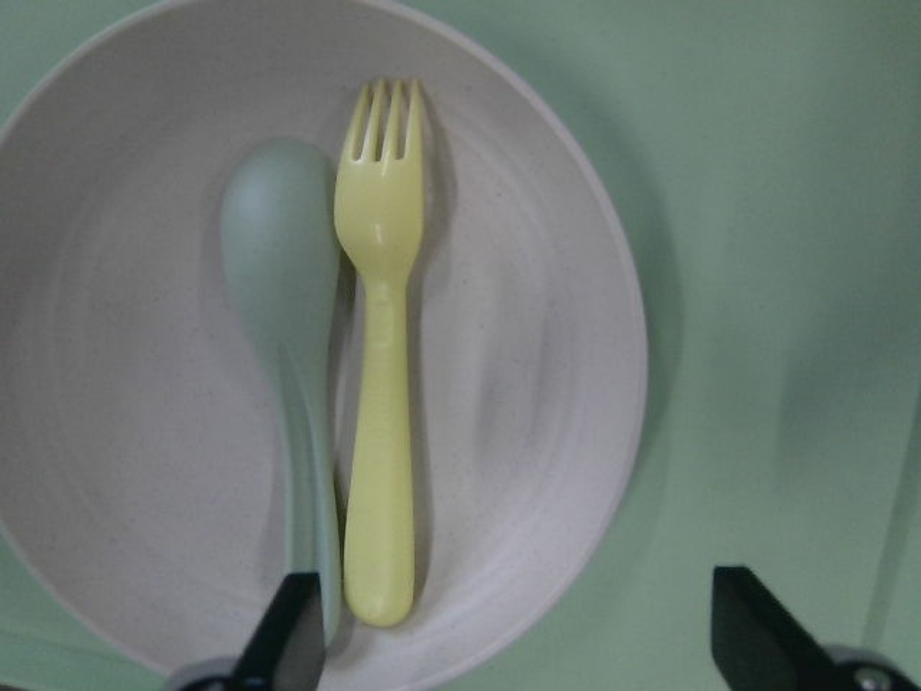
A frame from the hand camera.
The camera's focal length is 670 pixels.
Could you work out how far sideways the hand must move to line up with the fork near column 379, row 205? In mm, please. left: 35
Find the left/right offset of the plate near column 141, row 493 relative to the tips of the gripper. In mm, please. left: 117
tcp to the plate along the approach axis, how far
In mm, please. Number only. 56
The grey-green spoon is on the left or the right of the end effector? left
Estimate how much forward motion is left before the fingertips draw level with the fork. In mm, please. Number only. 31
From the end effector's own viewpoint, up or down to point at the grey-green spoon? up
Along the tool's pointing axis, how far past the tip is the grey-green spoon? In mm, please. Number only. 38
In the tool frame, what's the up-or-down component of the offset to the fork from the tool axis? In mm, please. up: 94
